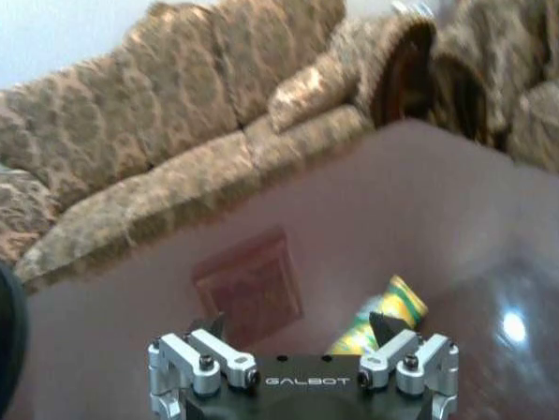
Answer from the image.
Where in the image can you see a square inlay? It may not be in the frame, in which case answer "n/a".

(249, 284)

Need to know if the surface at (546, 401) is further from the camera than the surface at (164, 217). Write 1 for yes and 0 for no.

0

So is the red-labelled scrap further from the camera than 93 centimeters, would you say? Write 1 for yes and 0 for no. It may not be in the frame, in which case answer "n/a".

n/a

